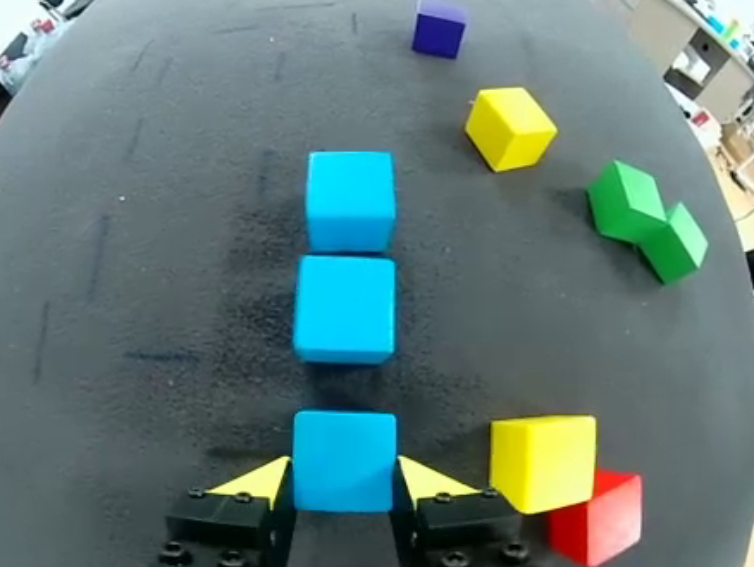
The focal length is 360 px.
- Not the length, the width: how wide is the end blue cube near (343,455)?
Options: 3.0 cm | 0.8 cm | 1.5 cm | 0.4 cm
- 3.0 cm
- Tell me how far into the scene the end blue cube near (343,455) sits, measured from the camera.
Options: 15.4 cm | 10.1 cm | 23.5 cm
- 10.1 cm
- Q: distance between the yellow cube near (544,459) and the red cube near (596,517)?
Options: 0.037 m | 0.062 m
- 0.037 m
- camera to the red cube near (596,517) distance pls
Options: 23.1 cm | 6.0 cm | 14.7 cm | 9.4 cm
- 9.4 cm
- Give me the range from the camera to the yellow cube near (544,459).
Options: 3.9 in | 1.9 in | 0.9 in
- 3.9 in
